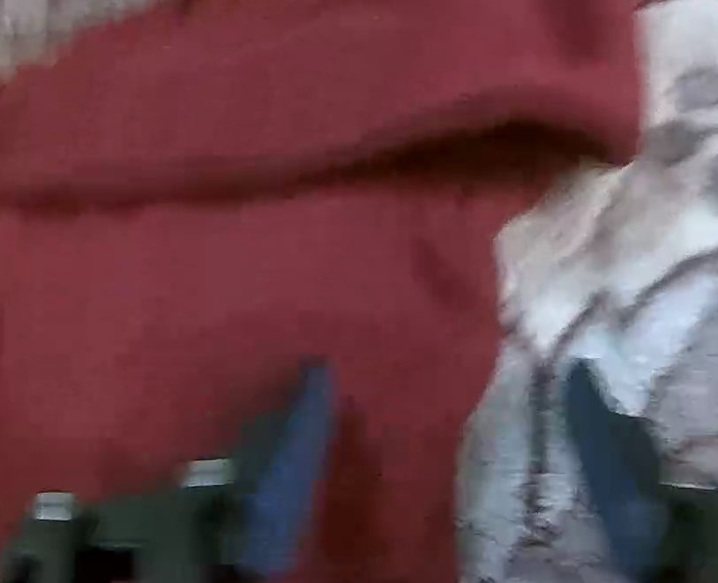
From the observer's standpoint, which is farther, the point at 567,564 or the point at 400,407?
the point at 400,407

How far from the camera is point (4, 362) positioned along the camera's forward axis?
190 mm

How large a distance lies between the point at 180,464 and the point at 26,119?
239 mm

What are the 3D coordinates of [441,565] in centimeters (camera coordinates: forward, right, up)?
(11.3, 1.7, -6.4)

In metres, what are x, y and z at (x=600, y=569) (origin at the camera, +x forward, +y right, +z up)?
(0.099, 0.049, -0.063)

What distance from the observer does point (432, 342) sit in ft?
0.44

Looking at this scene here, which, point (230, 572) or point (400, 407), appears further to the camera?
point (400, 407)

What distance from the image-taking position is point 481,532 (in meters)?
0.11

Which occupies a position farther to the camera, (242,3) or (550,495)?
(242,3)

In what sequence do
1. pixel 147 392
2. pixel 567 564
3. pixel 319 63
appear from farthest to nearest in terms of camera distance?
1. pixel 319 63
2. pixel 147 392
3. pixel 567 564

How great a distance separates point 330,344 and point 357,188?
4.7cm

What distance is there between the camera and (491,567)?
0.11 metres

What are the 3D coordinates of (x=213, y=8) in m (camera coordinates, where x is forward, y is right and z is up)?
(0.289, -0.094, 0.167)

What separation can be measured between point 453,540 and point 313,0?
24.2 centimetres

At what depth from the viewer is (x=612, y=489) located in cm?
7.9

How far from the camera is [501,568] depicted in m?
0.11

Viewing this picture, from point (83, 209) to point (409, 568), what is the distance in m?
0.19

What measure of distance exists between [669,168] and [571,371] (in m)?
0.07

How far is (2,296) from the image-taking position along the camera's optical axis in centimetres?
21.2

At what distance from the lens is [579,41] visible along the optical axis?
140mm

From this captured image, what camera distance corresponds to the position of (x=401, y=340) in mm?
135

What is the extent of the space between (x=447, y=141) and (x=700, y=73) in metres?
0.10

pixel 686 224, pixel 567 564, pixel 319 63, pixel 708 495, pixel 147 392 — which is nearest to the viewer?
pixel 708 495
